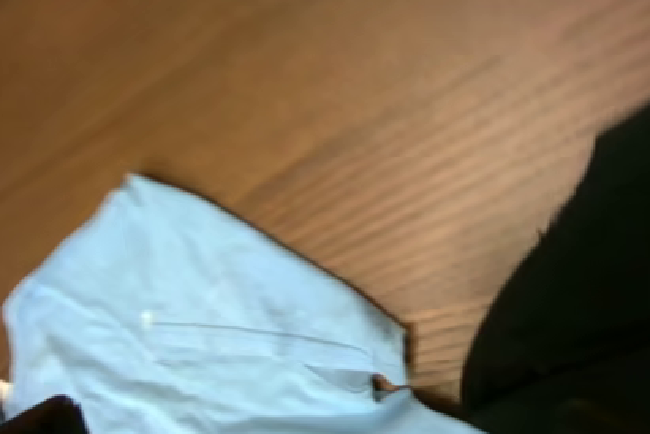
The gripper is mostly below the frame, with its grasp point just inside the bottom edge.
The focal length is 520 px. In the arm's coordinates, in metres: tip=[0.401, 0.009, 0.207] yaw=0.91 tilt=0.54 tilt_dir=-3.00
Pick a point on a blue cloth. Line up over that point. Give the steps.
Blue cloth: at (215, 350)
Where the gripper would land: (467, 277)
Gap right in the picture ≈ -0.172 m
Gap up in the picture ≈ -0.064 m
Picture right, in the arm's axes = (cos(yaw), sin(yaw)) = (cos(0.91), sin(0.91)) = (0.614, 0.790)
Picture up, in the arm's axes = (-sin(yaw), cos(yaw)) = (-0.790, 0.614)
Move = gap right × picture right + gap up × picture up = -0.172 × (0.614, 0.790) + (-0.064) × (-0.790, 0.614) = (-0.055, -0.175) m
Target = tip + move = (0.401, 0.009) + (-0.055, -0.175) = (0.346, -0.166) m
Distance to move = √((-0.055)² + (-0.175)²) = 0.183 m
Lined up to begin with (within 0.02 m)? 0.183 ≥ 0.02, so no
